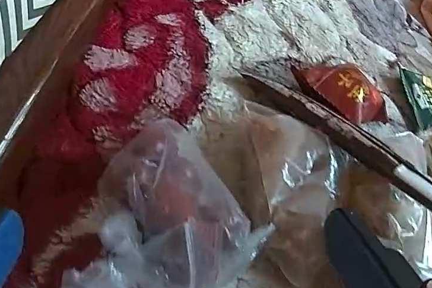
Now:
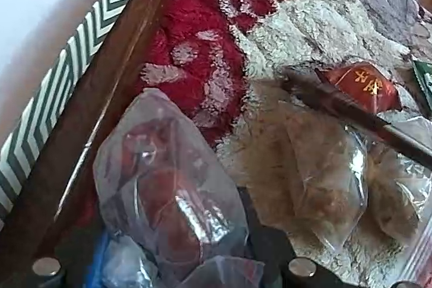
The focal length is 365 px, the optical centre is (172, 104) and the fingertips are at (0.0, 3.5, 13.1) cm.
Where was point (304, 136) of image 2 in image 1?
[272, 146]
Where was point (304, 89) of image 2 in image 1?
[277, 90]
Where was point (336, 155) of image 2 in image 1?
[311, 173]
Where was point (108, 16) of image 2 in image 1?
out of view
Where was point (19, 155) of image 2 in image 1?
out of view
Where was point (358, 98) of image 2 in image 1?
[341, 105]
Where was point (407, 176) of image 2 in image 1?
[395, 202]
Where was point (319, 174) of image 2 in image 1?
[290, 194]
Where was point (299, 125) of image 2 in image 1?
[267, 132]
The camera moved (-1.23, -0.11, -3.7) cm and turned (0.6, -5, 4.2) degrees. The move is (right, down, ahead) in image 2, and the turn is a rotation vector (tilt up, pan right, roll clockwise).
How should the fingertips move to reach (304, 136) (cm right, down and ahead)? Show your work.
Same point in image 1: (272, 146)
Lens distortion: small
With the camera's turn undone = (272, 146) rotated by (-0.6, 5, -4.2) degrees = (310, 142)
Parallax in x = 310 - 304 = 6 px, too small to triangulate
Depth by eye ≈ 18.1 cm
Right of the camera ≈ 6.8 cm
Down from the camera ≈ 1.7 cm
Offset = (right, down, depth) - fingertips = (6.8, 1.7, 18.1) - (0.0, 3.5, 13.1) = (6.8, -1.8, 5.0) cm
Would the fingertips close on that exact spot? no
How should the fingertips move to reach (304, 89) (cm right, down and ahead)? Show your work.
Same point in image 1: (277, 90)
Lens distortion: small
With the camera's turn undone = (277, 90) rotated by (-0.6, 5, -4.2) degrees = (311, 84)
Parallax in x = 311 - 304 = 7 px, too small to triangulate
Depth by eye ≈ 21.6 cm
Right of the camera ≈ 8.2 cm
Down from the camera ≈ -1.0 cm
Offset = (right, down, depth) - fingertips = (8.2, -1.0, 21.6) - (0.0, 3.5, 13.1) = (8.2, -4.5, 8.5) cm
Would the fingertips close on that exact spot? no
